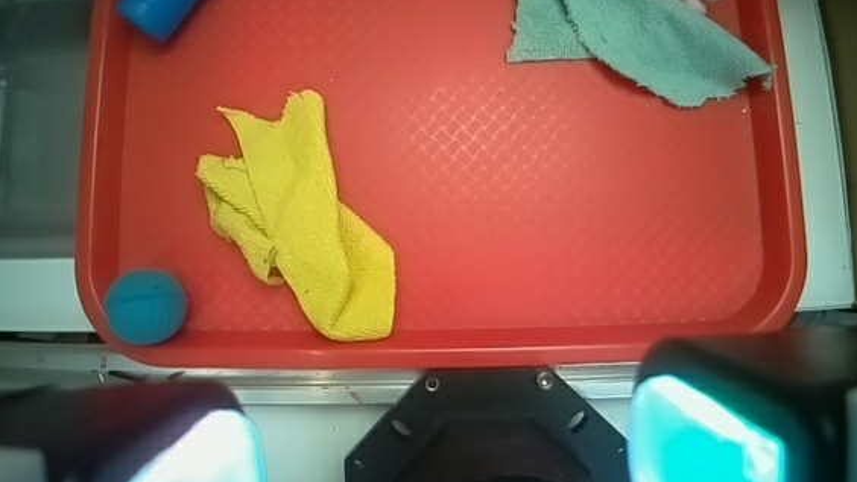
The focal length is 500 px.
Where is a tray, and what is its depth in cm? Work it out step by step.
Position in the image: (490, 219)
Endpoints: (85, 113), (790, 113)
Apparent span = 790 − 85 = 705 px
Physical span ≈ 41.8 cm
Depth = focal length × physical span / apparent span = 500 × 41.8 / 705 = 29.6 cm
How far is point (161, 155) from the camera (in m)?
0.292
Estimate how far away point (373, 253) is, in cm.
27.0
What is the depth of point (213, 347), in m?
0.268
